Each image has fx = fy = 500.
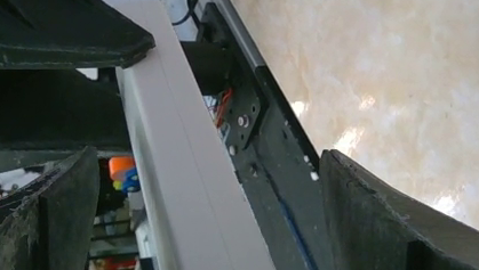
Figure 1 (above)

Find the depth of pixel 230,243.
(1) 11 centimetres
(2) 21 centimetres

(1)

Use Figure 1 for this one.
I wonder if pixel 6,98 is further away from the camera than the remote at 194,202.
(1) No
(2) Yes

(2)

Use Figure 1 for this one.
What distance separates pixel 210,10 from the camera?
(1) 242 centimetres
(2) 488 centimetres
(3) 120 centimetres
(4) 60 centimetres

(4)

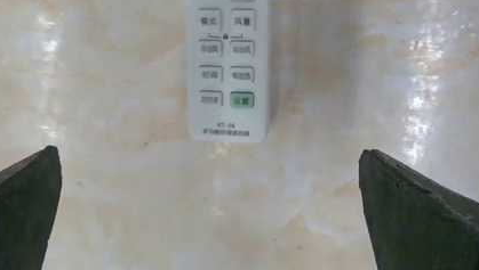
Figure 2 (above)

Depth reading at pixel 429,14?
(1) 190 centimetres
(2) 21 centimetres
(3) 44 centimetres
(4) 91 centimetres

(2)

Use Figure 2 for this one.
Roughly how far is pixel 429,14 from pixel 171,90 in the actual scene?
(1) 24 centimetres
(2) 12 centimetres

(2)

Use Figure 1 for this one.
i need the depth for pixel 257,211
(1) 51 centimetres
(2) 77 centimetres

(1)

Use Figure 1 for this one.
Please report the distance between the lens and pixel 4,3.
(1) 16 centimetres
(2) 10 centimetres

(1)

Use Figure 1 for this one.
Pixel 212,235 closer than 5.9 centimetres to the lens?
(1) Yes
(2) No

(2)

